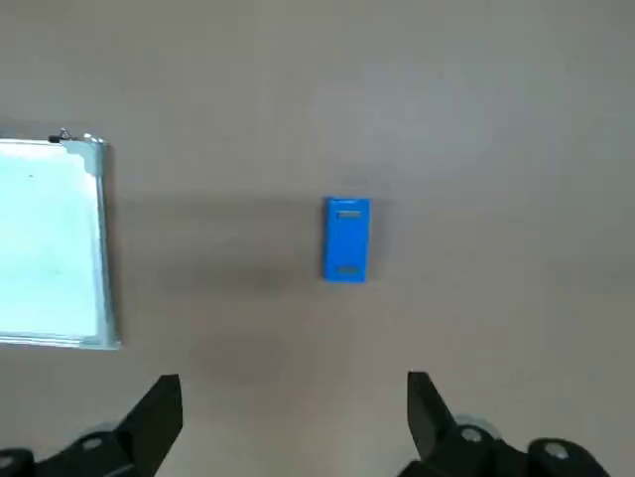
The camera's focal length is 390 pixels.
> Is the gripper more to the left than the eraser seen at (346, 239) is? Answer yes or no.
Yes
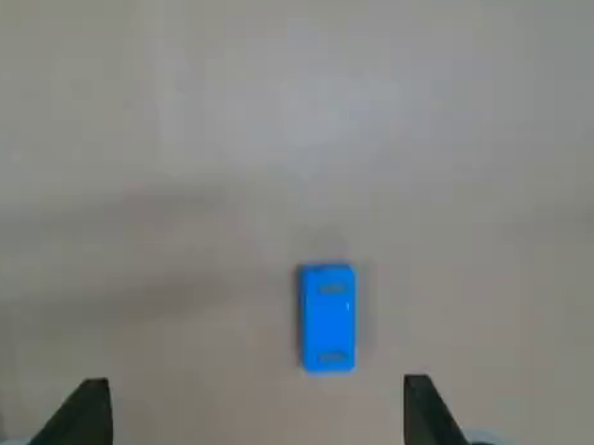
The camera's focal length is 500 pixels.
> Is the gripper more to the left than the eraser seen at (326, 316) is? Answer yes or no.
Yes
